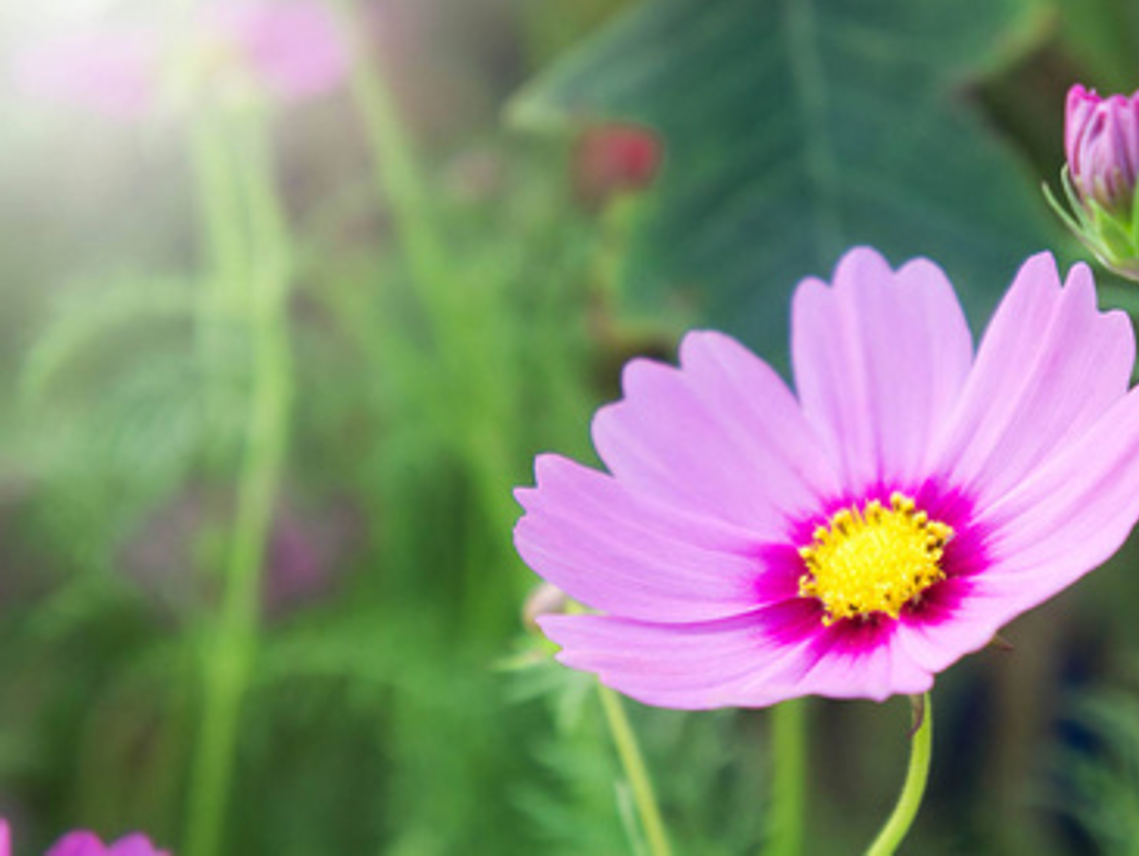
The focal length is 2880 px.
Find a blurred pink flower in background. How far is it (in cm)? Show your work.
Pixel: (203, 48)
Endpoints: (14, 76), (340, 38)
Span in pixels = sqrt((340 - 14)**2 + (76 - 38)**2) = 328 px
Actual span ~ 7.3 cm
Distance from the camera = focal length * actual span / span in pixels = 2880 * 7.3 / 328 = 64.1 cm
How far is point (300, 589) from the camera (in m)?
0.727
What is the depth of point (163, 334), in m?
0.820
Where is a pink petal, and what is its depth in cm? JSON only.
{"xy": [1050, 530], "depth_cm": 28.5}
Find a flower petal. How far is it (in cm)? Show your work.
Pixel: (742, 658)
Endpoints: (561, 652), (928, 670)
Span in pixels = sqrt((928 - 561)**2 + (670 - 652)**2) = 367 px
Actual span ~ 3.7 cm
Distance from the camera = focal length * actual span / span in pixels = 2880 * 3.7 / 367 = 29.0 cm
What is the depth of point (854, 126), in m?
0.617
